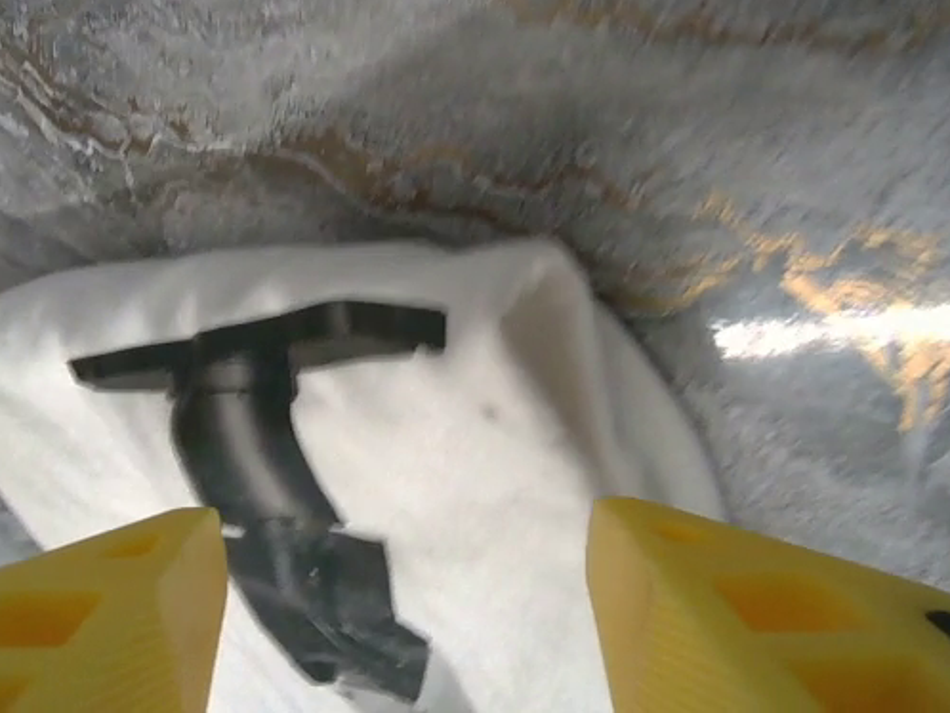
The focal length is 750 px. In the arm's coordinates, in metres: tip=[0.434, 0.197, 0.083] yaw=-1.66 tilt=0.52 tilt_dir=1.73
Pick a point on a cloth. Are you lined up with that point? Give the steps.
Cloth: pixel (468, 456)
Spot straight below the gripper: (473, 429)
Error right in the picture: about 0.000 m
Error up in the picture: about -0.006 m
Picture right, in the arm's axes = (cos(yaw), sin(yaw)) = (cos(-1.66), sin(-1.66)) = (-0.089, -0.996)
Picture up, in the arm's axes = (-sin(yaw), cos(yaw)) = (0.996, -0.089)
Move = error right * picture right + error up * picture up = 0.000 * (-0.089, -0.996) + (-0.006) * (0.996, -0.089) = (-0.006, 0.001) m
New position = tip + move = (0.434, 0.197) + (-0.006, 0.001) = (0.428, 0.198) m
Length of the move = sqrt((-0.006)^2 + 0.001^2) = 0.006 m
Lined up (within 0.02 m)? 0.006 < 0.02, so yes
